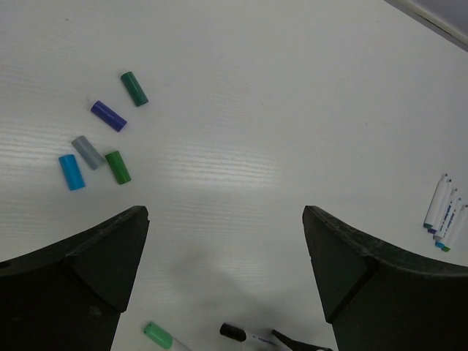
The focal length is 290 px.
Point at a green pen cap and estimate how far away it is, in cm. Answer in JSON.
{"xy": [119, 170], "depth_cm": 25.7}
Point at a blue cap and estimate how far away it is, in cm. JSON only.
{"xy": [72, 173], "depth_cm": 24.0}
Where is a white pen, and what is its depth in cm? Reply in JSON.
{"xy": [429, 221], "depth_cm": 49.8}
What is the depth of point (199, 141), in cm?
30.0
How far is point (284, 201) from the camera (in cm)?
35.5
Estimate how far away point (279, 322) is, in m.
0.359
